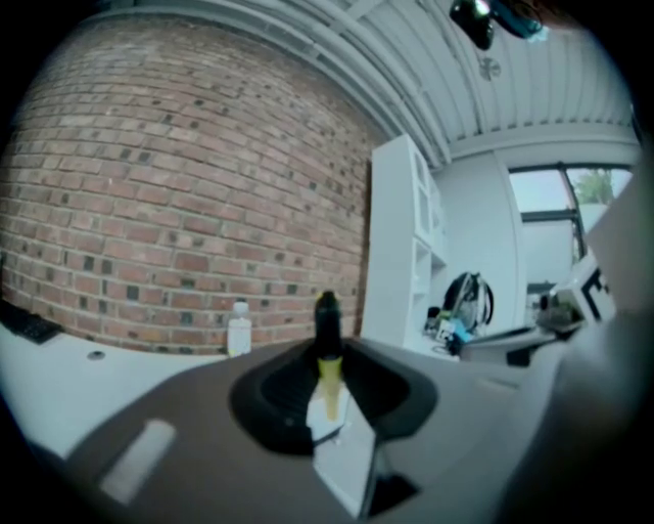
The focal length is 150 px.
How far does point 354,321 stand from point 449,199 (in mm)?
1733

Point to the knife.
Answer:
(328, 348)

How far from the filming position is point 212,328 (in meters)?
0.396

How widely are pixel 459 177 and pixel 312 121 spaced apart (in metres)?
1.789

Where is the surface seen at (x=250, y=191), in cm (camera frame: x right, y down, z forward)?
(-27.0, -24.8, 48.1)

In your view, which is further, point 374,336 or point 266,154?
point 374,336

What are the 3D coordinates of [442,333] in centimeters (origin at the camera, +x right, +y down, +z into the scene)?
(54.4, 33.5, 59.1)

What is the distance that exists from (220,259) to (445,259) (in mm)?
1554

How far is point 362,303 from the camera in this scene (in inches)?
34.13

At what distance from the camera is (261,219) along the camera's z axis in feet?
1.671

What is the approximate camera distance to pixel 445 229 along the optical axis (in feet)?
4.110

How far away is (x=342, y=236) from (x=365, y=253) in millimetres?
201

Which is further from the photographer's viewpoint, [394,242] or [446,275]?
[446,275]

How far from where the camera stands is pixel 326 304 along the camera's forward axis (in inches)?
3.39

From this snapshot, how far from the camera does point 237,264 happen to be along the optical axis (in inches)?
18.06

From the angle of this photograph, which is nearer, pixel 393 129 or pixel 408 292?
pixel 408 292

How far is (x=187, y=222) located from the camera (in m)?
0.358

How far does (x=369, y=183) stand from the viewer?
937 mm
